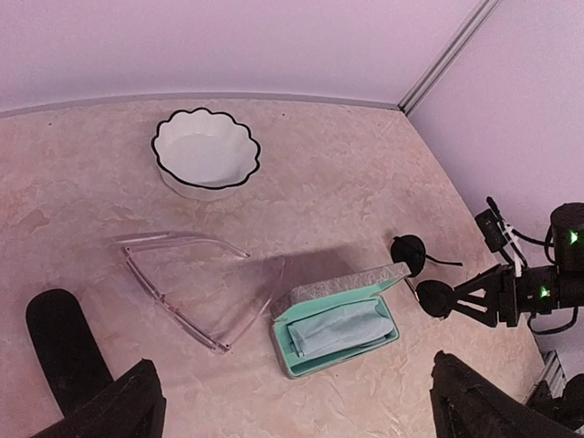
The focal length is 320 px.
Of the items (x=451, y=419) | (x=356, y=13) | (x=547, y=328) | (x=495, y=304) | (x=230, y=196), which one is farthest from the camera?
(x=547, y=328)

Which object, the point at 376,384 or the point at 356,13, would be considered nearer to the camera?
the point at 376,384

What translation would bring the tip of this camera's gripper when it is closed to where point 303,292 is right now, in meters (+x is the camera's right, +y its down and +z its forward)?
(0.008, 0.016, 0.196)

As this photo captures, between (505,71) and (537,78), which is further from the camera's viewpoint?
(505,71)

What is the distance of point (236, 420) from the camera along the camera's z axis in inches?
10.84

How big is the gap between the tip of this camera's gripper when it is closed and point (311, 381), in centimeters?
26.7

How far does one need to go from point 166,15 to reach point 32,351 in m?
0.451

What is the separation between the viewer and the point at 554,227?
10.79 inches

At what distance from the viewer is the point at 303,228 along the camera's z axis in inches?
17.22

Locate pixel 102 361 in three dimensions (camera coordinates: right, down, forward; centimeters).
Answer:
(-17.0, 12.7, 23.4)

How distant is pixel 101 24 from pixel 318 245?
43.7 centimetres

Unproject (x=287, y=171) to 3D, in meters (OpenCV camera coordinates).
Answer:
(-0.008, -0.073, 0.484)

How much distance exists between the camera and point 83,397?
0.683 feet

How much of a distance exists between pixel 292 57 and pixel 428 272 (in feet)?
1.462

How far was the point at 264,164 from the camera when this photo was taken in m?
0.472

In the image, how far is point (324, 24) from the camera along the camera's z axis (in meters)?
0.495

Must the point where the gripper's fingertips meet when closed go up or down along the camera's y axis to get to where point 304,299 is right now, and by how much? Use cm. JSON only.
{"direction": "down", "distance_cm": 2.2}

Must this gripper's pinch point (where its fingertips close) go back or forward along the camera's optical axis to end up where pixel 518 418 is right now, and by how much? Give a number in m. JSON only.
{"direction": "back", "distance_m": 0.043}

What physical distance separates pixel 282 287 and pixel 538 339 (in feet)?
2.124

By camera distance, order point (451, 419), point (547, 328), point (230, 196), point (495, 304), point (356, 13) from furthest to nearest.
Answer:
point (547, 328) → point (356, 13) → point (230, 196) → point (495, 304) → point (451, 419)

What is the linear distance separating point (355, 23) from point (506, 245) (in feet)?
1.499

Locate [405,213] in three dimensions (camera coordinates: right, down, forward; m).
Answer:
(0.198, -0.011, 0.545)

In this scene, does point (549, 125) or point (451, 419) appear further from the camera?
point (549, 125)

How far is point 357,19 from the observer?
50.7 cm

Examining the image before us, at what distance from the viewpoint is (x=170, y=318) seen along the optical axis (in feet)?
1.003

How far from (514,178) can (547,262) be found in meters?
0.203

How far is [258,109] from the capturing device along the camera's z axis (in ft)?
1.759
